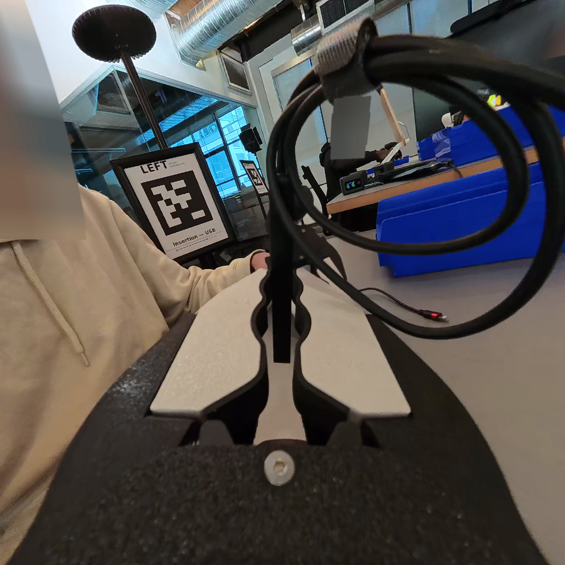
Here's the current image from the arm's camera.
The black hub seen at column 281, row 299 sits 12.9cm from the camera.
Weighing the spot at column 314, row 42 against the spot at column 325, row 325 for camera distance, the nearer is the spot at column 325, row 325.
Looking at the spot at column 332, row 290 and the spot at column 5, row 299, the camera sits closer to the spot at column 332, row 290.
